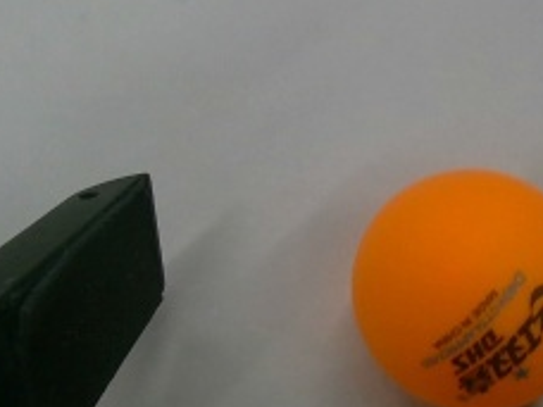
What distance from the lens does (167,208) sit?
116 mm

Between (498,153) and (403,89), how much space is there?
0.095 feet

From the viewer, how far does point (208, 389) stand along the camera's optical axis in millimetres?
100

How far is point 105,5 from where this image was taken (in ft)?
0.470

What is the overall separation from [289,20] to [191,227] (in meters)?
0.064

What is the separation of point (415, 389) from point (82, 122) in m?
0.095

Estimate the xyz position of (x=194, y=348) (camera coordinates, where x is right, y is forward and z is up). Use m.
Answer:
(-0.014, 0.103, -0.028)

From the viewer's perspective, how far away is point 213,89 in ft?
0.426

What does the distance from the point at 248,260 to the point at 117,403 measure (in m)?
0.035

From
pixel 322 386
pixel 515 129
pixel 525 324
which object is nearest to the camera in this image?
pixel 525 324

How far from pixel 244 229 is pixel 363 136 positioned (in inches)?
1.43

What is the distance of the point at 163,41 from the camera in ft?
0.450

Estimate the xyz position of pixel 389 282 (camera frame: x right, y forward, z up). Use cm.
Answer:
(1.7, 7.5, -1.2)

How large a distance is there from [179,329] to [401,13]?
0.101 meters

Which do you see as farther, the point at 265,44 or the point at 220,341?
the point at 265,44

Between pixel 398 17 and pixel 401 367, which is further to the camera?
pixel 398 17

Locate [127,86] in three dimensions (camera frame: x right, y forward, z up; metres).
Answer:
(-0.034, 0.131, 0.028)

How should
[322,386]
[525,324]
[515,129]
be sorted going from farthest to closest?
[515,129], [322,386], [525,324]

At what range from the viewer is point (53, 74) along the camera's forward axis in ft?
0.438

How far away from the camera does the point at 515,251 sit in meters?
0.067

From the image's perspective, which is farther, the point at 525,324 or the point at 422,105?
the point at 422,105

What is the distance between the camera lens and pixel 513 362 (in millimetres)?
66

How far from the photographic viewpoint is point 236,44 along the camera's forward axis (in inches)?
5.35
